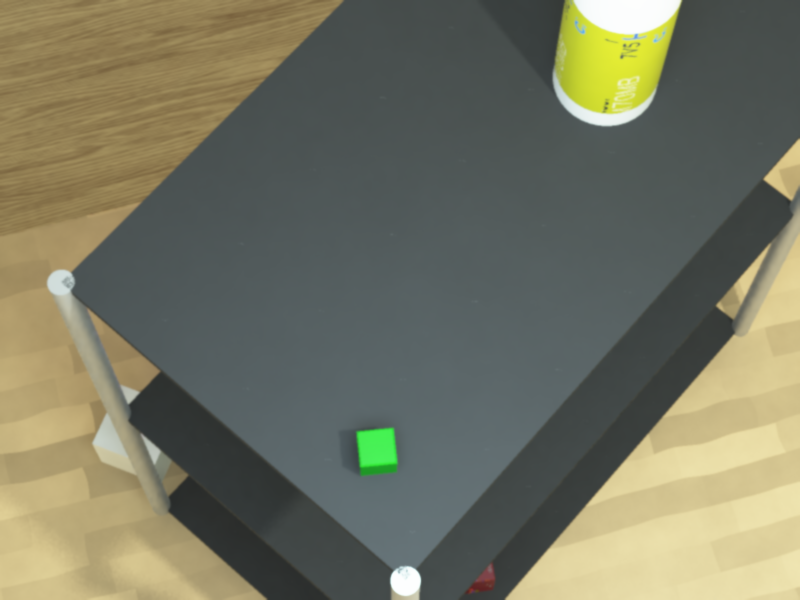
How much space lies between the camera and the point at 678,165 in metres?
1.12

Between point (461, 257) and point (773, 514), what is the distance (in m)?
0.58

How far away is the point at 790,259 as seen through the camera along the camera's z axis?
1647mm

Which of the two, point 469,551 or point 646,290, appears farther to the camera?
point 469,551

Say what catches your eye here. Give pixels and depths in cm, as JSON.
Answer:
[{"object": "block", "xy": [377, 451], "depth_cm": 103.8}]

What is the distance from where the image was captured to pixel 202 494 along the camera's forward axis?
1.57 metres

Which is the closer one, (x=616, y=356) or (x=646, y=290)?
(x=646, y=290)

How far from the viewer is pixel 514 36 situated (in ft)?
3.76

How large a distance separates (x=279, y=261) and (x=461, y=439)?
5.73 inches

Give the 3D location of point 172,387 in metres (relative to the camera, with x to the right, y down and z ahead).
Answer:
(-0.156, 0.060, 1.335)

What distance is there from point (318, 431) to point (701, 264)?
0.41m

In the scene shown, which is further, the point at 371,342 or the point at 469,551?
the point at 469,551

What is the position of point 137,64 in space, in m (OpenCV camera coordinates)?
(-0.343, -0.308, 2.540)

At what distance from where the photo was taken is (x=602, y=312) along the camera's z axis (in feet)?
3.57

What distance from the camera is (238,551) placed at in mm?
1551

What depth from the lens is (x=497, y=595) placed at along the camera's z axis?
1.54 meters

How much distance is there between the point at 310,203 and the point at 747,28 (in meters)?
0.28

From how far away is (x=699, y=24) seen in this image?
3.775ft
